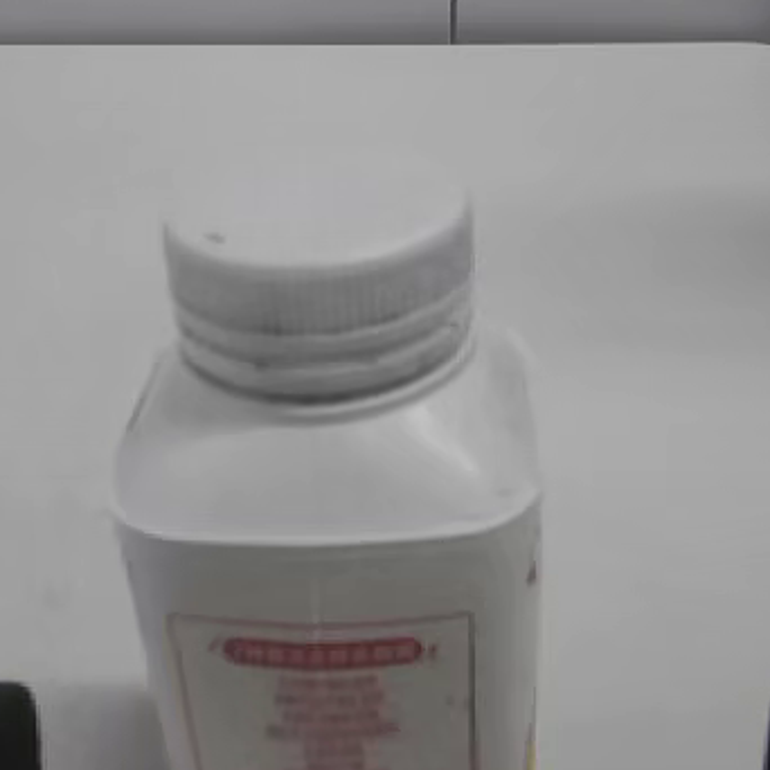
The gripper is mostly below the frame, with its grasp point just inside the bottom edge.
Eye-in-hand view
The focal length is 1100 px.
| gripper lateral delta to the bottle | 0.009 metres left |
| finger alignment to the white cap | 0.010 metres left and 0.048 metres up |
| Own-frame vertical fingertip shift toward the bottle | up |
